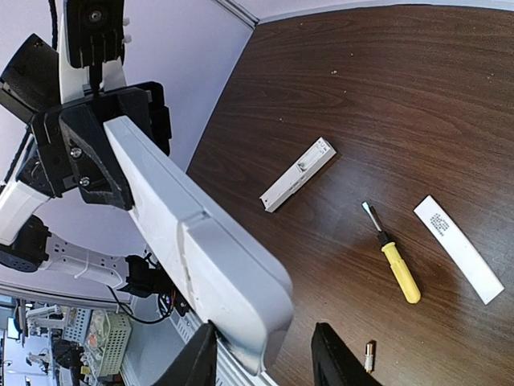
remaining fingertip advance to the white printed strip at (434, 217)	187 mm
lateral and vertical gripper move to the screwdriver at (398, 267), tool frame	right 164 mm / down 114 mm
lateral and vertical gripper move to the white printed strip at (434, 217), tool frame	right 210 mm / down 57 mm
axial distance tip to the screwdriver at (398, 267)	168 mm
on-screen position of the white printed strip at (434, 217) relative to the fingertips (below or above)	above
